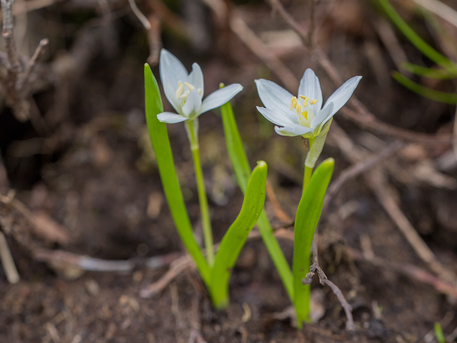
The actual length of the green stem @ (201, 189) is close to 4 cm.
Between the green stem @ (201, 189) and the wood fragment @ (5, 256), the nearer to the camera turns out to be the green stem.
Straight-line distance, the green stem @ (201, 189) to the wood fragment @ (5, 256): 8 cm.
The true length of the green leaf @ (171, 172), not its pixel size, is 6 cm.
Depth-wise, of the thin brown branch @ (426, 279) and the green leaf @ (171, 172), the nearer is the green leaf.
